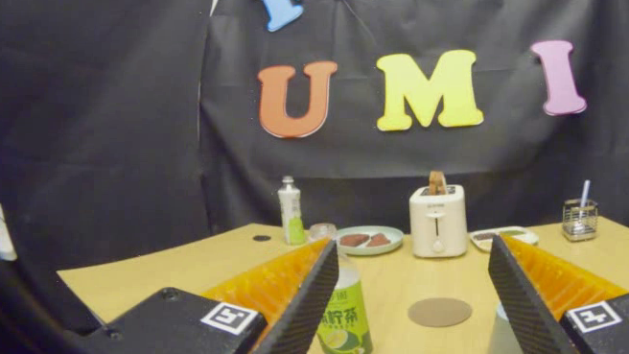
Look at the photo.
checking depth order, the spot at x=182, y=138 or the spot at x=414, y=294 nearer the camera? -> the spot at x=414, y=294
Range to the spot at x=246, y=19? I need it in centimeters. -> around 119.1 cm
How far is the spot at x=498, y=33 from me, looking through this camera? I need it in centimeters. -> around 79.6 cm
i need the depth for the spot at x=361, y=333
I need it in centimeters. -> around 29.8 cm
